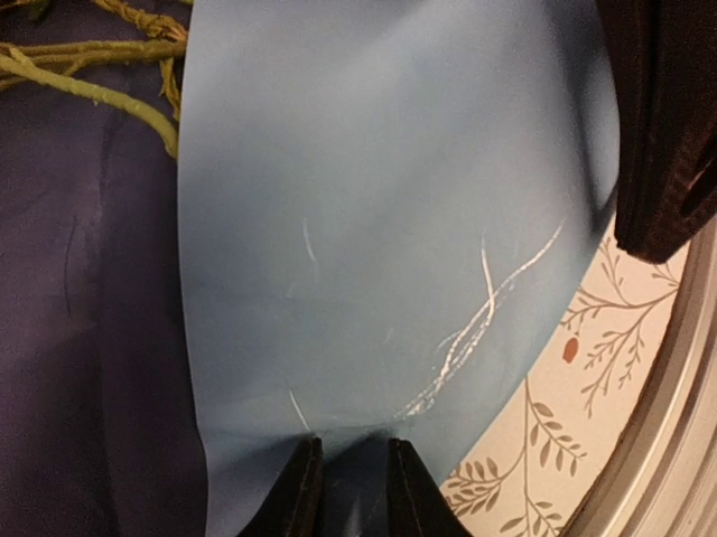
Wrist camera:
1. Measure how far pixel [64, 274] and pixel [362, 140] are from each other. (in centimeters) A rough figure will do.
Somewhere around 10cm.
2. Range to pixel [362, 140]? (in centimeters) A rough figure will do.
Close to 11cm.
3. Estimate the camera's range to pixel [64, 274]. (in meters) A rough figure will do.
Roughly 0.10m.
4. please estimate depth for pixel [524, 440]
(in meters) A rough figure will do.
It's about 0.10m away.
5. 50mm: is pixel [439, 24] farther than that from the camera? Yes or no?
yes
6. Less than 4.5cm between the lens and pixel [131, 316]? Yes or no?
no
